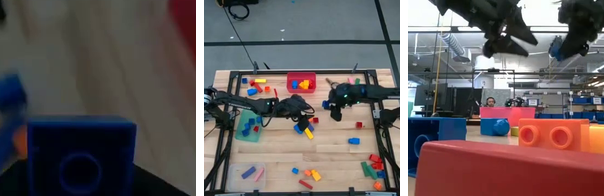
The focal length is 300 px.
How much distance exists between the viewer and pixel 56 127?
8.3 cm

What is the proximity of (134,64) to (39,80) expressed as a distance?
104mm

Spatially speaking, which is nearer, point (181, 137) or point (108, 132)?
point (108, 132)

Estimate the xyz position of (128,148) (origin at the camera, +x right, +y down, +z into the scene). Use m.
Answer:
(0.008, 0.014, 0.084)

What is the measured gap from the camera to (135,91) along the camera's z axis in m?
0.32

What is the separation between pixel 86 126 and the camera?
8.3 cm

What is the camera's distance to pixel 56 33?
350mm

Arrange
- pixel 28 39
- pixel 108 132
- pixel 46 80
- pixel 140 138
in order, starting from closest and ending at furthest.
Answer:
pixel 108 132 < pixel 140 138 < pixel 46 80 < pixel 28 39

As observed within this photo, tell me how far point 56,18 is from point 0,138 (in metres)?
0.17

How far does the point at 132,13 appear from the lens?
14.41 inches

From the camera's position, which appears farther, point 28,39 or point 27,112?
point 28,39

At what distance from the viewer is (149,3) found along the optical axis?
1.226ft

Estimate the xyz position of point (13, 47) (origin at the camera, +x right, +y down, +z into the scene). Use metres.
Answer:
(-0.099, -0.059, 0.339)

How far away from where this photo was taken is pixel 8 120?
0.921 ft

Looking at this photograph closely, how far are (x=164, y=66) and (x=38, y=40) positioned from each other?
14.3cm

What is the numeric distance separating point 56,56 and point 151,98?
0.11m

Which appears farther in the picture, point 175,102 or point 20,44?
point 20,44

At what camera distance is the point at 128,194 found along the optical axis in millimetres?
88

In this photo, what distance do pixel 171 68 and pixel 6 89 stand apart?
17.5 centimetres

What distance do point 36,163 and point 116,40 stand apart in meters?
0.28

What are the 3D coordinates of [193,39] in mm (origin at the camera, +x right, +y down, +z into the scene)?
(101, -62, 347)

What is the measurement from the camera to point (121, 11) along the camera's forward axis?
367mm

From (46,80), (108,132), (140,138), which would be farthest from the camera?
(46,80)
